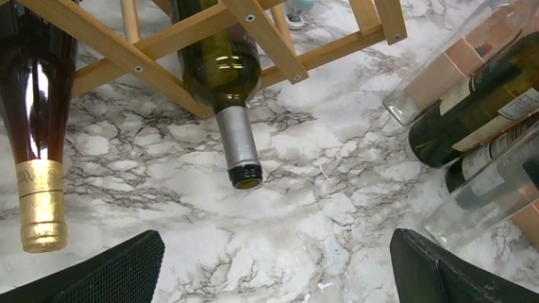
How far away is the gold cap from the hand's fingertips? 8.8 inches
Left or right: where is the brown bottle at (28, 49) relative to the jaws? Left
